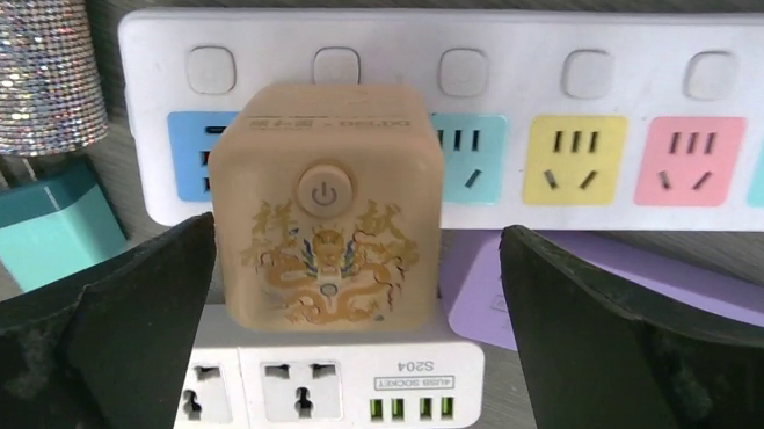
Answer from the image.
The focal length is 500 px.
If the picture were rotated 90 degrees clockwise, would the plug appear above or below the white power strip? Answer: above
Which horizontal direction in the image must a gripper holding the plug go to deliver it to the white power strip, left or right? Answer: right
